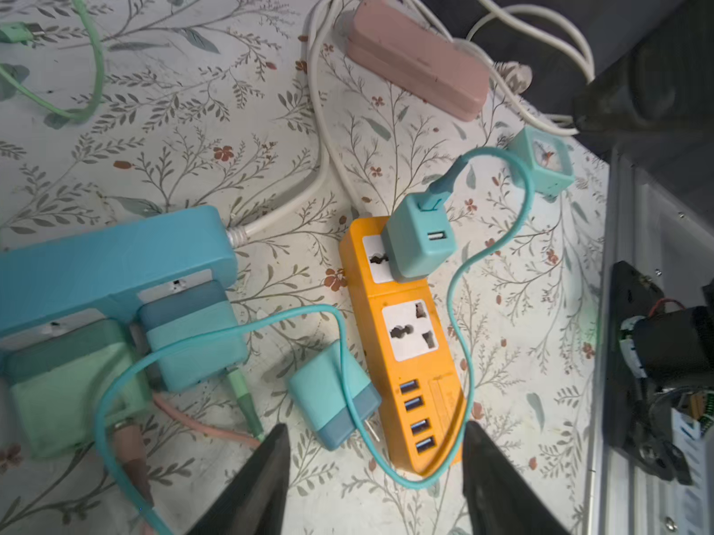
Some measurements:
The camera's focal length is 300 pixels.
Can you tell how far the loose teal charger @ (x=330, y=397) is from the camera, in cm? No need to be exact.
Somewhere near 17 cm.
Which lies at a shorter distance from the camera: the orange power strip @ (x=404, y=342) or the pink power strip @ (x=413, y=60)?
Closer: the orange power strip
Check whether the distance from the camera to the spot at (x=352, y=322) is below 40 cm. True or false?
True.
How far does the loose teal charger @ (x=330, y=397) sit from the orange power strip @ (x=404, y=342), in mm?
Looks like 56 mm.
